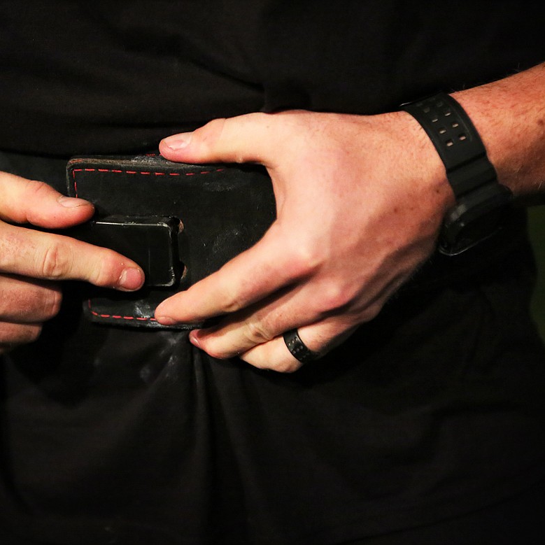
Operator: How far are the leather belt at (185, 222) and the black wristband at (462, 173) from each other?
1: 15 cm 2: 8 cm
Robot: 1
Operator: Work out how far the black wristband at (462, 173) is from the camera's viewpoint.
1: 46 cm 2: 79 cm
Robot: 1
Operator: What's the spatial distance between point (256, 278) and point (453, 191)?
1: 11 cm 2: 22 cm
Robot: 1
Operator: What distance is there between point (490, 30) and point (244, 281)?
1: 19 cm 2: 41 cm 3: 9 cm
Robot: 1
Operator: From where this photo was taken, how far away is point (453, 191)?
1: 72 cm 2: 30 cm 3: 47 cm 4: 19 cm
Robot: 3
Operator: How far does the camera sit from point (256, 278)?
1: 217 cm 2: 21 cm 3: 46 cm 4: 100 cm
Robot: 3
